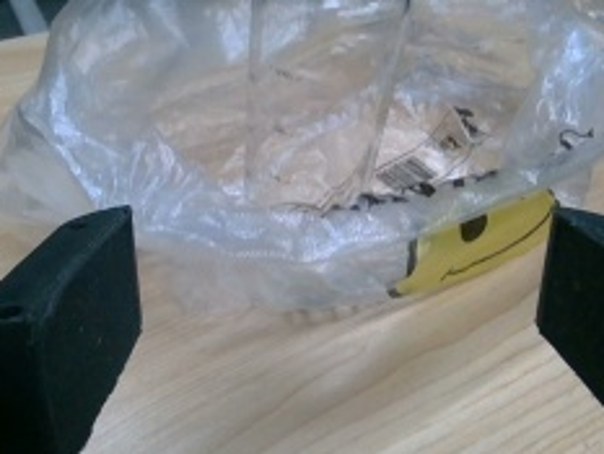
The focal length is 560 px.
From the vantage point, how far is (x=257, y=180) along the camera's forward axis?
245mm

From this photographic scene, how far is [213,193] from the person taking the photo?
0.193 m

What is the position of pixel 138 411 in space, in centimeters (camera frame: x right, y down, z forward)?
(-6.7, 7.5, 22.9)

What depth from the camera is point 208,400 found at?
235 mm

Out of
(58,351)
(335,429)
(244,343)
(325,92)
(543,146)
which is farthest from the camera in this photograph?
(543,146)

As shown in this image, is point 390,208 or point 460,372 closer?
point 390,208

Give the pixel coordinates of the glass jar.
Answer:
(330, 68)

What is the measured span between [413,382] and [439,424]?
0.020m

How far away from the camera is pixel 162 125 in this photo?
33.7cm

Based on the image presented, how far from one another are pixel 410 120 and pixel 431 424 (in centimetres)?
20.4

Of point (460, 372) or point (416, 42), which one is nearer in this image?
point (460, 372)

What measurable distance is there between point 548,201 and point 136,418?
20.7 centimetres

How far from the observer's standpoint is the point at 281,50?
0.195 metres

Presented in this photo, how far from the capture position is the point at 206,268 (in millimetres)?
224

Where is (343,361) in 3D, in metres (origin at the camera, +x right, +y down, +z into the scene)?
(0.018, 0.060, 0.255)

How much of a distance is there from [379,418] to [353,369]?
24 millimetres

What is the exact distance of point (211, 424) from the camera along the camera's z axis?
0.229 meters

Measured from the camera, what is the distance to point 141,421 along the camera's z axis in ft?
0.742
